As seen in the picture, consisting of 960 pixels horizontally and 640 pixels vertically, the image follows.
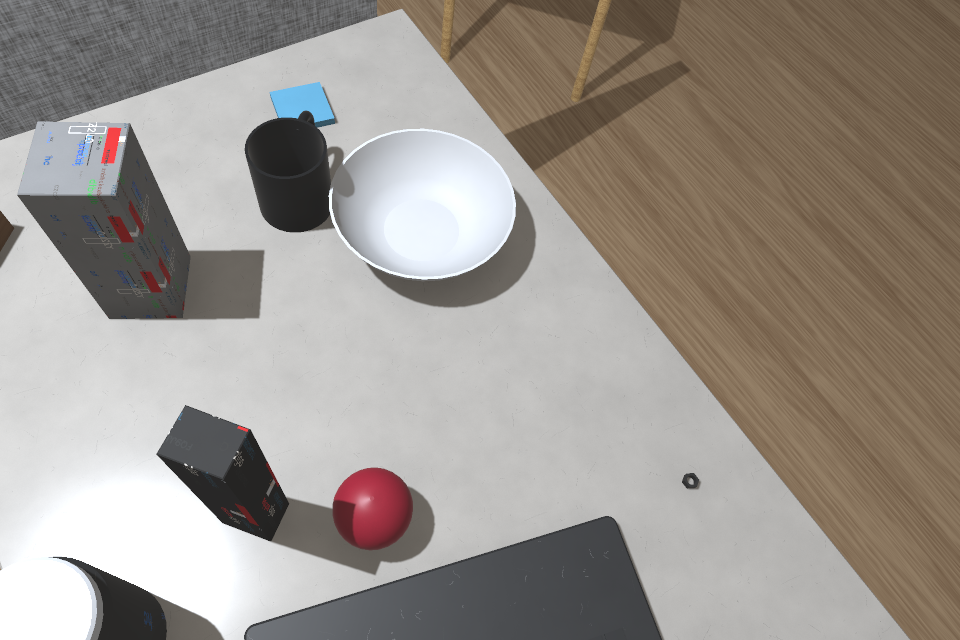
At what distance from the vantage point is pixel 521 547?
611 mm

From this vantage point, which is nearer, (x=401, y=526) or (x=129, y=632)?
(x=129, y=632)

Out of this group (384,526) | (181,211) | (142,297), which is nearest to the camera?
(384,526)

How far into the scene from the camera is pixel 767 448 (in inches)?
60.60

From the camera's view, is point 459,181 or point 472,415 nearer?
point 472,415

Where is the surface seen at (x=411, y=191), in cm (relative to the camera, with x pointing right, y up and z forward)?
(-7.6, 14.2, 78.4)

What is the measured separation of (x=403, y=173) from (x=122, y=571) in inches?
18.34

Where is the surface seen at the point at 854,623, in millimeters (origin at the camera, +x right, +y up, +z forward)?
(329, -267, 624)

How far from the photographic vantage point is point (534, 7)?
213.0cm

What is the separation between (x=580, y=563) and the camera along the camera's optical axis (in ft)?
2.003

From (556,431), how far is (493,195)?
0.852 ft

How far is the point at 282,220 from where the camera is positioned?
28.81 inches

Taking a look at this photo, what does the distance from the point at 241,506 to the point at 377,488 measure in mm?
112

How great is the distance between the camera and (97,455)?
24.42 inches

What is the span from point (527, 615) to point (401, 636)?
4.09 inches

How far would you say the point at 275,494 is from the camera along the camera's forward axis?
0.562m

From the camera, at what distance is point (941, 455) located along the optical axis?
157.7 cm
